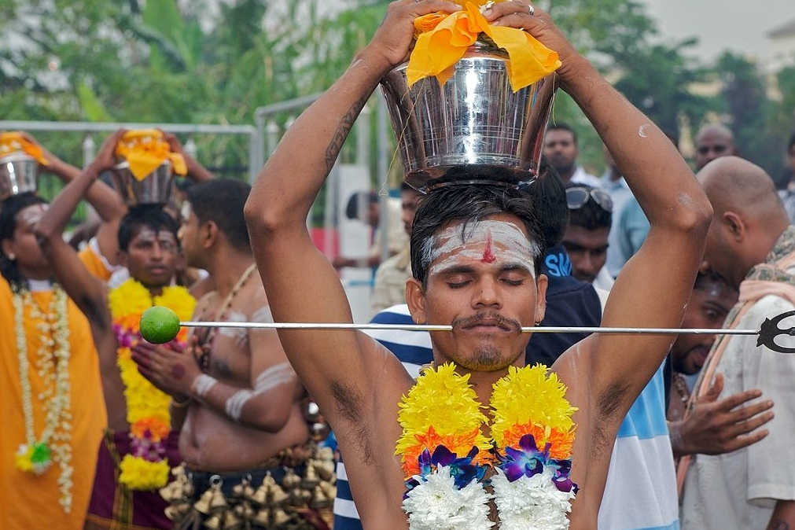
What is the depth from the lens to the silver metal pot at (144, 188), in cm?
668.8
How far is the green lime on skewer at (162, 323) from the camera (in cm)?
273.6
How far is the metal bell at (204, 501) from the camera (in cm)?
512.1
